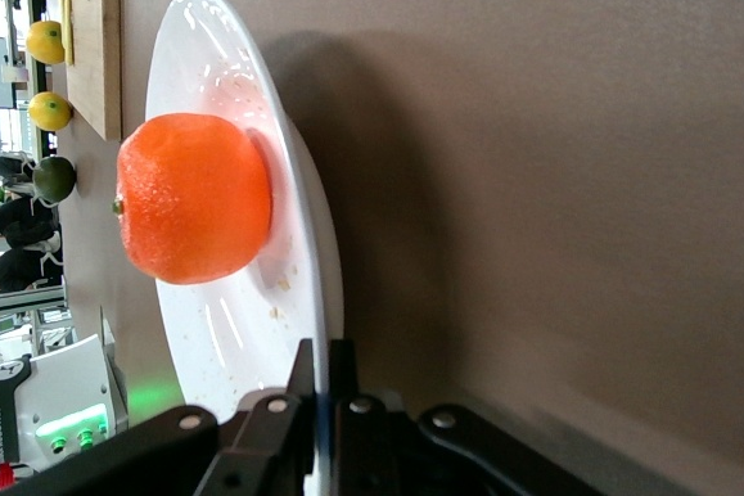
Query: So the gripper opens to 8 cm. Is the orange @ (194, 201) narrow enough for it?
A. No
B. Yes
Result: B
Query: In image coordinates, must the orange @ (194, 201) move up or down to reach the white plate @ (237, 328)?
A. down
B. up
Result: A
